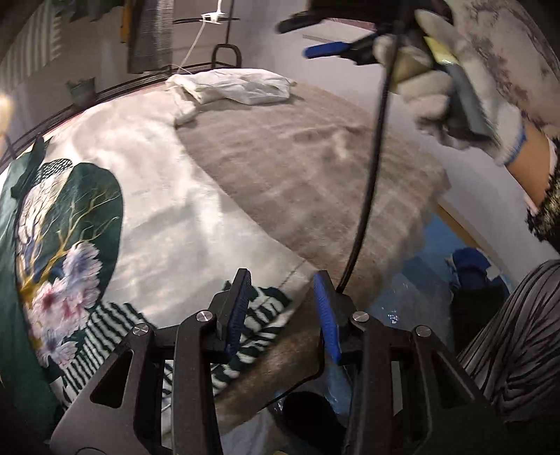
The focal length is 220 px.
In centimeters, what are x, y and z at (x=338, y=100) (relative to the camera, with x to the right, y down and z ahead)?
(15.2, -31.4, 48.5)

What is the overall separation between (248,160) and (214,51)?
1338 millimetres

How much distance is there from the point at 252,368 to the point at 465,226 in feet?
3.569

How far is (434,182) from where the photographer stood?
29.7cm

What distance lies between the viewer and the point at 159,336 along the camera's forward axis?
2.67 inches

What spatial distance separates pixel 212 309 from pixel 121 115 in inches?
16.14

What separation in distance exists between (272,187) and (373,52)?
0.210m

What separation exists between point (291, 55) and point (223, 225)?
138.5 cm

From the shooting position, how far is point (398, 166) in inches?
11.76

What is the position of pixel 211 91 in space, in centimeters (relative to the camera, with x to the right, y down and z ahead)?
(-12.5, -23.7, 33.0)

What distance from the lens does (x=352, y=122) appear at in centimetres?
38.6

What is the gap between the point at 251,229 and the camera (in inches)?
6.52

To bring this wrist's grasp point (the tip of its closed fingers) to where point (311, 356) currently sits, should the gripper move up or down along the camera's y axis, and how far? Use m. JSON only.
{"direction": "down", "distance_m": 0.057}

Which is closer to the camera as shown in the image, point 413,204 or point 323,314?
point 323,314

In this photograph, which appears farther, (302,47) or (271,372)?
(302,47)

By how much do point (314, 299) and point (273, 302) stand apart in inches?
1.20

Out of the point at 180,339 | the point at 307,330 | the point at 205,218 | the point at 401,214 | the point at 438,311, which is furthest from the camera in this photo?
the point at 438,311

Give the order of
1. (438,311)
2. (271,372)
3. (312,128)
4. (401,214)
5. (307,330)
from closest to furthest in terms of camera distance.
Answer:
(271,372), (307,330), (401,214), (312,128), (438,311)

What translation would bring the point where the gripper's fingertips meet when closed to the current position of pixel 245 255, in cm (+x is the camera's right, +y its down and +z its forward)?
(-2.5, -1.0, 2.1)

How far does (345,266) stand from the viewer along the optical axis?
16.3 cm

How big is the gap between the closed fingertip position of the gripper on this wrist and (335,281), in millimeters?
48

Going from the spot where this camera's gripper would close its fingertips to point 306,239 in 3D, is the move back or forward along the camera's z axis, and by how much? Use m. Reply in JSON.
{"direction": "forward", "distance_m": 0.044}

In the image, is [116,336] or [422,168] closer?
[116,336]

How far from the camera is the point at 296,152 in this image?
0.260 m

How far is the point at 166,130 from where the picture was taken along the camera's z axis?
0.257 metres

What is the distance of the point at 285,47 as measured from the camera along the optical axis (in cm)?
106.6

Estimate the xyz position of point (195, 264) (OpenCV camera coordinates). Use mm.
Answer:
(-60, 31, 144)
